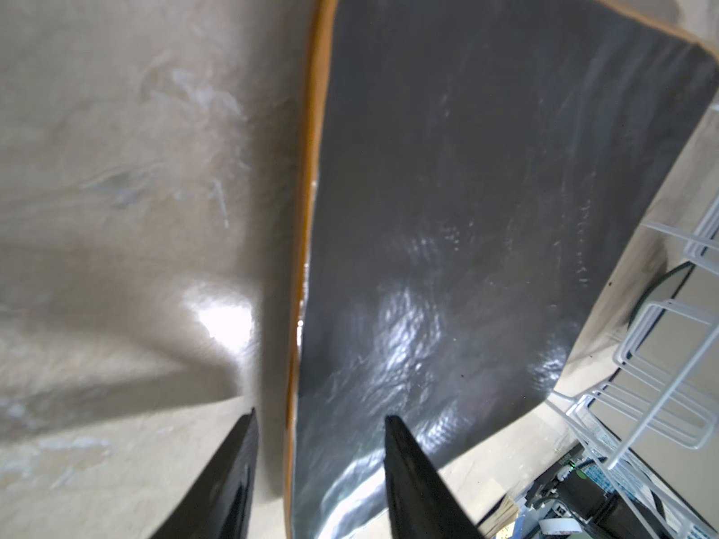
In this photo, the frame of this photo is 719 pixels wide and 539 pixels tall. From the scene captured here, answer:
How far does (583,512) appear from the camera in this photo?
58.5 cm

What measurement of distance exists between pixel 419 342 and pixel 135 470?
4.11 inches

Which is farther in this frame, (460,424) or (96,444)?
(460,424)

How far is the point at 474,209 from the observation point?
0.102m

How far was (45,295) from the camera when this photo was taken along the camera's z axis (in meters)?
0.056

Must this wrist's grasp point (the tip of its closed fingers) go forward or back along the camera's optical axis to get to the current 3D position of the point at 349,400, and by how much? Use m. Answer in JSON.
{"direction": "forward", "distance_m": 0.022}

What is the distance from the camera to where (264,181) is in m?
0.072

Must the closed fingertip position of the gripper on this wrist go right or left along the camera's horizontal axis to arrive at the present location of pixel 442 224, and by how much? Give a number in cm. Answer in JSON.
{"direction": "right", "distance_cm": 3.8}

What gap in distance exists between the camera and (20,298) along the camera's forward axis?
5.3cm

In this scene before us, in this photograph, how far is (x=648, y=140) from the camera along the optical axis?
151 mm

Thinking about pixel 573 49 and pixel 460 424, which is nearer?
pixel 573 49

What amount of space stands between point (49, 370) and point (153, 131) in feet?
0.189

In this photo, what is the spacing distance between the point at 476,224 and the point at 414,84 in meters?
0.051

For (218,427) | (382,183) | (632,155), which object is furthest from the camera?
(632,155)

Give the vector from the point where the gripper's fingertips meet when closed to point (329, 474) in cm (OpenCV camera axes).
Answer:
(0.0, 3.3, 3.5)

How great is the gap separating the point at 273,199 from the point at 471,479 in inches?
13.60

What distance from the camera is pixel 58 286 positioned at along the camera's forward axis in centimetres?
5.6

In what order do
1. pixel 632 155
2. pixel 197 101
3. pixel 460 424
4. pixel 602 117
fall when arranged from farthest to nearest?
1. pixel 460 424
2. pixel 632 155
3. pixel 602 117
4. pixel 197 101

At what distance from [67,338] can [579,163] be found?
171 millimetres

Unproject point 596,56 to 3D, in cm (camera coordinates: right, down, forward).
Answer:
(7.2, -6.2, 10.2)

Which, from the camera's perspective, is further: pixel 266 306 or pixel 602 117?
pixel 602 117

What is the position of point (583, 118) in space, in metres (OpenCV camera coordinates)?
(0.077, -0.049, 0.114)

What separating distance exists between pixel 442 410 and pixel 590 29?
0.148 metres

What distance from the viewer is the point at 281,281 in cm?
8.8

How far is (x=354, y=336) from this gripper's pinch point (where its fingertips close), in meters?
0.031

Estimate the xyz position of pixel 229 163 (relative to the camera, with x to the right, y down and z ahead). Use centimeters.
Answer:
(-3.0, -2.3, 6.6)

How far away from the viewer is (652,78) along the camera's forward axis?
0.415 feet
